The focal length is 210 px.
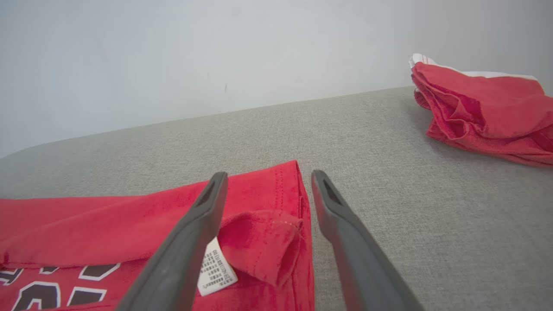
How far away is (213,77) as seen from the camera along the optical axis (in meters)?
0.498

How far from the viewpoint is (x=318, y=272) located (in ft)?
0.456

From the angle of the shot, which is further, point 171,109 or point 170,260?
point 171,109

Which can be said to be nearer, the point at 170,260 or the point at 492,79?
the point at 170,260

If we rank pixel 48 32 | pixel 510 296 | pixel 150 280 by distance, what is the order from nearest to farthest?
pixel 150 280
pixel 510 296
pixel 48 32

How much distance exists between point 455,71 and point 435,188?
0.543 feet

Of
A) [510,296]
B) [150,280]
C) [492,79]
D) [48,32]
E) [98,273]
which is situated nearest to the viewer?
[150,280]

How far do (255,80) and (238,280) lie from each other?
0.460m

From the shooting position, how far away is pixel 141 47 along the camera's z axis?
0.465 m

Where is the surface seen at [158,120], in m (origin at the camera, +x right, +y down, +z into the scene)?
(-0.320, -0.140, 0.567)

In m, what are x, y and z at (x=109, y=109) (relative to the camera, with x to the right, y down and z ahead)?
(-0.451, -0.167, 0.556)

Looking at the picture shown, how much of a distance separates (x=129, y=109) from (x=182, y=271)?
2.104 ft

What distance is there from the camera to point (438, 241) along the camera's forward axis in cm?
13.9

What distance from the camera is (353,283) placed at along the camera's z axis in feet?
0.202

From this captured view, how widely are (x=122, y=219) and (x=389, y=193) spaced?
0.761 ft

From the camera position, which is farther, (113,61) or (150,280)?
(113,61)

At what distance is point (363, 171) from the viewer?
0.197 meters

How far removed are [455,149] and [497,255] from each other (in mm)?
110

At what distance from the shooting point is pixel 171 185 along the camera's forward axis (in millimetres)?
219

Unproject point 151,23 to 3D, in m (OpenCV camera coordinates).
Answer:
(-0.265, -0.314, 0.437)

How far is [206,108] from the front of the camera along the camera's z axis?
542 mm

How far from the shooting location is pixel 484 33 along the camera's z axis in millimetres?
409

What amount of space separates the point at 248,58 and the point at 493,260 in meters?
0.503
